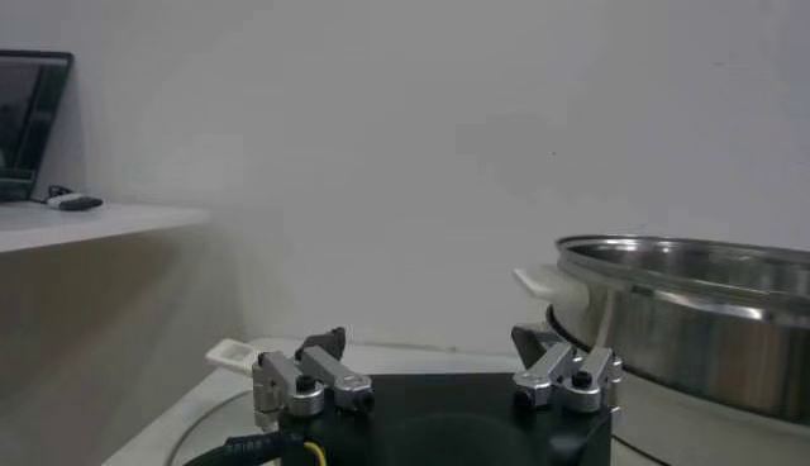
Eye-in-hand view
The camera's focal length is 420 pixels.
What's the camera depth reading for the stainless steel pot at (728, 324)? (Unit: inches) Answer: Looks like 9.8in.
